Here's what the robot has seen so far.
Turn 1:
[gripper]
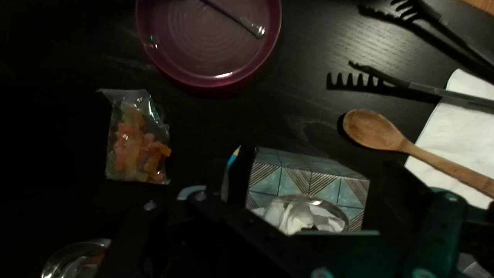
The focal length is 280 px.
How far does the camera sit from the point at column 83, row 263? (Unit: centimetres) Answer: 37 cm
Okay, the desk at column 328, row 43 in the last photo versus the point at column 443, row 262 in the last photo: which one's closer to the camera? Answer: the point at column 443, row 262 in the last photo
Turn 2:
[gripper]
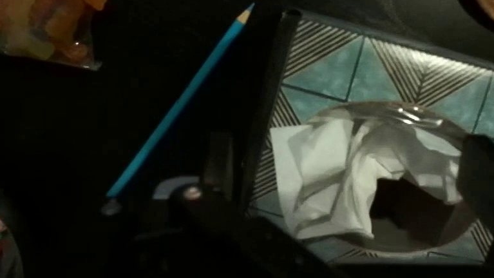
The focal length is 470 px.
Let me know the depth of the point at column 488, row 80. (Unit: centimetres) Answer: 19 cm
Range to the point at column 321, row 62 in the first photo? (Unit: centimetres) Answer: 38 cm
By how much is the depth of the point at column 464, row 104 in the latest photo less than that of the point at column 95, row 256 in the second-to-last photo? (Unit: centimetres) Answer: 19 cm
